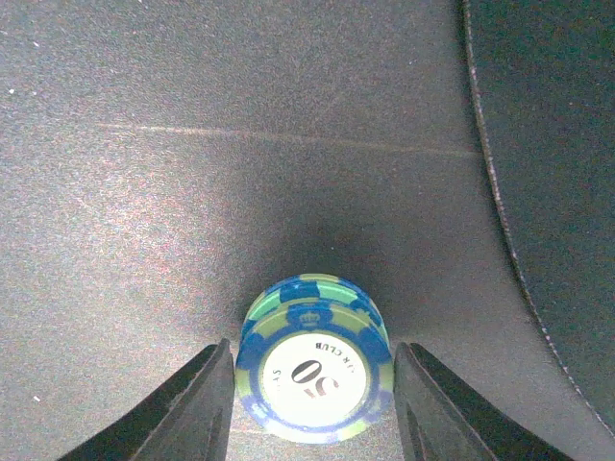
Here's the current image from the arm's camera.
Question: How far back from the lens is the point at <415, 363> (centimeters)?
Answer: 7.8 cm

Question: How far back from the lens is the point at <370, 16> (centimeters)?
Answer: 8.2 cm

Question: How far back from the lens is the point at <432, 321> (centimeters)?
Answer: 10.4 cm

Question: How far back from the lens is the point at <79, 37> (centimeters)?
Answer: 8.3 cm

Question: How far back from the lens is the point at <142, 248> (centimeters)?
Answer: 9.8 cm

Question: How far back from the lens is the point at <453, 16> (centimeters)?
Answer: 8.3 cm

